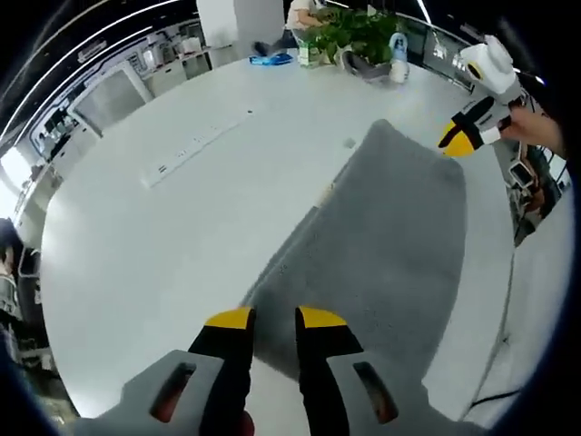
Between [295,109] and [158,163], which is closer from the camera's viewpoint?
[158,163]

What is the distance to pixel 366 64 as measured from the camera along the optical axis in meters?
0.446

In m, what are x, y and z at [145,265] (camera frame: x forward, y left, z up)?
(0.179, 0.161, -0.052)

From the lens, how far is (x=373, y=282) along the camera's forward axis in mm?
137

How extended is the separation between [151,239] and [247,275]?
13.6 cm

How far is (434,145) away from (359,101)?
0.193m

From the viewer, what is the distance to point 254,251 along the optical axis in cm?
18.3

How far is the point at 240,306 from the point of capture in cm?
15.5

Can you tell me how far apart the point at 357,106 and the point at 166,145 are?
0.396 m

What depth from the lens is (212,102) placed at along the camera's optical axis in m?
0.393

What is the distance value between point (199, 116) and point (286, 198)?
0.314 m

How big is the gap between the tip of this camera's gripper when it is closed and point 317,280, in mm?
35

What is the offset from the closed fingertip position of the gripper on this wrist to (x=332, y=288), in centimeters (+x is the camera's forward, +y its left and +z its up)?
(1.5, -4.1, -0.2)

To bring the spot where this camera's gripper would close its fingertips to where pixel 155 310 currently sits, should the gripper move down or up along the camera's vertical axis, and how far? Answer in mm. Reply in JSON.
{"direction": "down", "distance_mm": 42}

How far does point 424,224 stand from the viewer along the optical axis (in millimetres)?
173

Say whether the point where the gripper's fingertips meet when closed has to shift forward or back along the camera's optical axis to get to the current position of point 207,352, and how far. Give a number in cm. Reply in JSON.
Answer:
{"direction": "back", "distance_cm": 6.5}

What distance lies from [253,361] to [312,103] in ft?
1.408

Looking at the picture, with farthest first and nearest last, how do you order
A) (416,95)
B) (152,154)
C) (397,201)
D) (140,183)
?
(416,95) > (152,154) > (140,183) > (397,201)

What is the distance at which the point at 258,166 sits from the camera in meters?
0.245

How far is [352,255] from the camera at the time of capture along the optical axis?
0.153 meters

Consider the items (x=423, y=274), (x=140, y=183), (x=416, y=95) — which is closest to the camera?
(x=423, y=274)

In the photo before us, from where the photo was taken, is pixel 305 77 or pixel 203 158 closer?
pixel 203 158

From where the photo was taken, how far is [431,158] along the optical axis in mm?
232

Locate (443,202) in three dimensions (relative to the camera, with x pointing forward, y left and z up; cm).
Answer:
(18.5, -20.9, 2.4)

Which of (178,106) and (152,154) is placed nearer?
(152,154)

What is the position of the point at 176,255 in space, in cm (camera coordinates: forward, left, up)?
(18.4, 11.6, -3.8)

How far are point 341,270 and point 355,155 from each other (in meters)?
0.164
